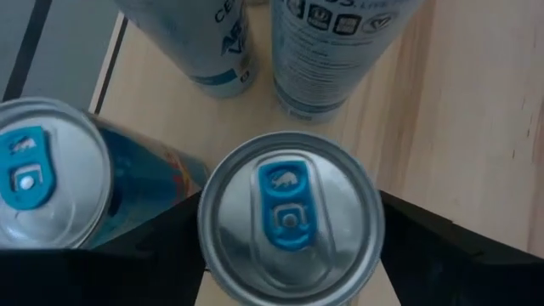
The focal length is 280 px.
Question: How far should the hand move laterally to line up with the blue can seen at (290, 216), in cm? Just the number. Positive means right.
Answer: -0.5

